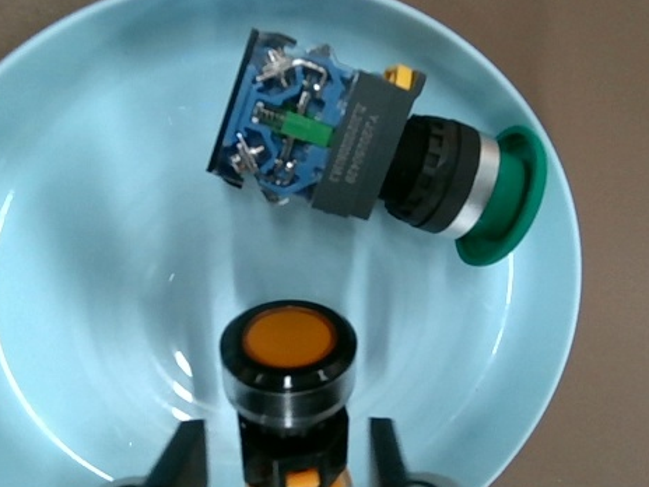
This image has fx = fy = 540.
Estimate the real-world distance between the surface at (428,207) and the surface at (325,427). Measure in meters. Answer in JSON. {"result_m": 0.062}
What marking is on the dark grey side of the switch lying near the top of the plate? It has small, pale printed characters on it.
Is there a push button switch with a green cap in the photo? Yes, there is.
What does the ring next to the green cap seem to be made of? Silvery metal
